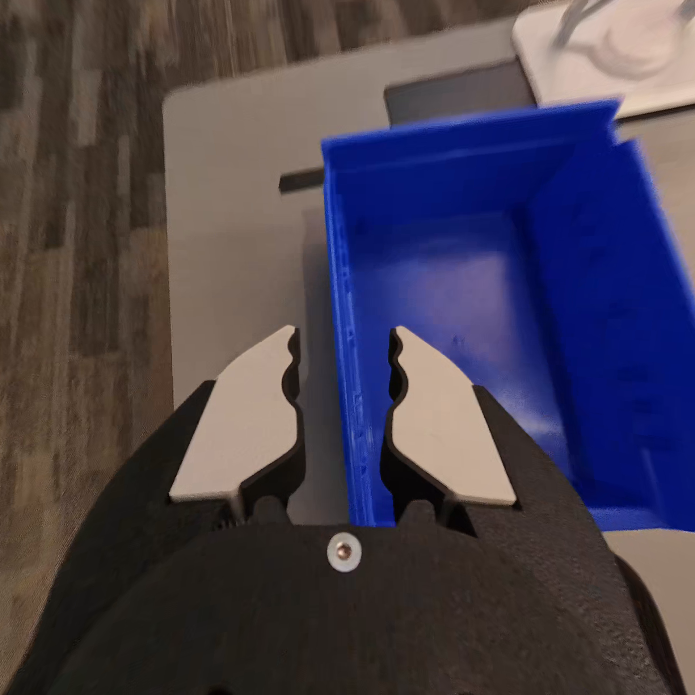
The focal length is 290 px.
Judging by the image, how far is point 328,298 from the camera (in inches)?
11.66

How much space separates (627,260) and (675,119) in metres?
0.256

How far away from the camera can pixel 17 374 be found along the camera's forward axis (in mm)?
1111

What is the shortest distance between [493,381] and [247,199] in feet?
1.055

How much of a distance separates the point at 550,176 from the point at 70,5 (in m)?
2.666

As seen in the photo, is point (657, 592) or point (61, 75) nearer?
point (657, 592)

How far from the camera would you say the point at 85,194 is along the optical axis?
1263 mm

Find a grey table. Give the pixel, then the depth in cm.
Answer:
(233,226), 32.3 cm

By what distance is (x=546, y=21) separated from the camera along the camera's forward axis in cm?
34.1

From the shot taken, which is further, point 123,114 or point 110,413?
point 123,114

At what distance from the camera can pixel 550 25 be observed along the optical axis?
1.114ft

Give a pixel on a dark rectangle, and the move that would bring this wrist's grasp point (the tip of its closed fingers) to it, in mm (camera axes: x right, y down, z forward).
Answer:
(451, 98), offset (121, -279, 191)

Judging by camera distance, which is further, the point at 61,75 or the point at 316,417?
the point at 61,75

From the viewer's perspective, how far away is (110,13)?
4.921 ft

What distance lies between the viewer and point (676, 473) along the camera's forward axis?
0.610 feet

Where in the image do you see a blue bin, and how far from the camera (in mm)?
(601, 300), 228 mm

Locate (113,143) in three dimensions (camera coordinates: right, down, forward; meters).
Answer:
(-1.054, -0.917, 1.311)

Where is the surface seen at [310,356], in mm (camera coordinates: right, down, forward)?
(-36, 9, 286)

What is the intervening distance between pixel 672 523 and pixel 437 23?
1905 millimetres

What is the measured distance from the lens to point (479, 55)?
34.5 centimetres
